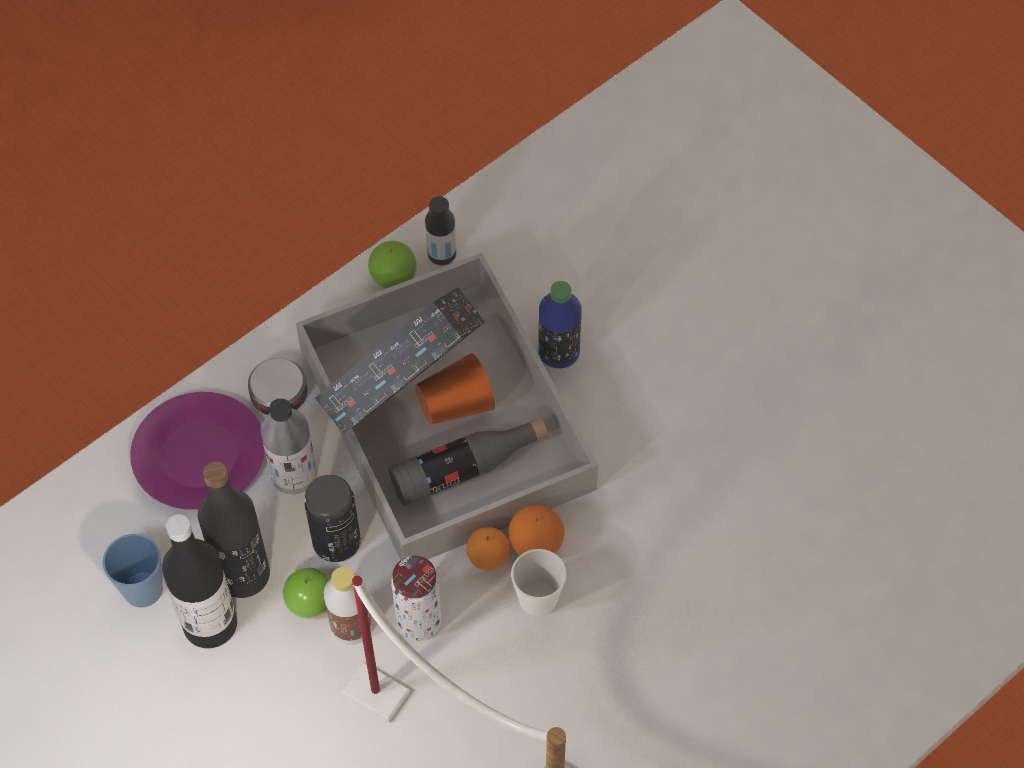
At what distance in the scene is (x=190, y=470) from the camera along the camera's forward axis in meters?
2.93

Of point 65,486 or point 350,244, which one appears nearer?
point 65,486

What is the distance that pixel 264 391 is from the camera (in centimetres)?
295.9

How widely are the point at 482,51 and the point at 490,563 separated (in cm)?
197.0

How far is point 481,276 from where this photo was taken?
120.52 inches

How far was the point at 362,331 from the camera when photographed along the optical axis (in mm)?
3049

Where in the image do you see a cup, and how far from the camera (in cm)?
[456,391], 290.3 cm

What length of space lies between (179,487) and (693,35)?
1150mm

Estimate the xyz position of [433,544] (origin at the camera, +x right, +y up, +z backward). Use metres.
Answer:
(-0.110, -0.224, -2.824)

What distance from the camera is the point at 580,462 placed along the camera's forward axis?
2.91 metres

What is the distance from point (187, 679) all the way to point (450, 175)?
5.950 feet

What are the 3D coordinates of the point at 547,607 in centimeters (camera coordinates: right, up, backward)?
(4.9, -30.7, -278.1)

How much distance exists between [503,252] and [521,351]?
0.666 ft

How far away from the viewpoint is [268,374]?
2973 mm

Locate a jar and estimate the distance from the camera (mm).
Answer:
(332,518), 2740 mm

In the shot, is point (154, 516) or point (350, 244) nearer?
point (154, 516)

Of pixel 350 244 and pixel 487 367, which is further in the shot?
pixel 350 244

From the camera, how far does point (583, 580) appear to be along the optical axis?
2838 millimetres

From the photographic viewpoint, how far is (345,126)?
4.41 metres
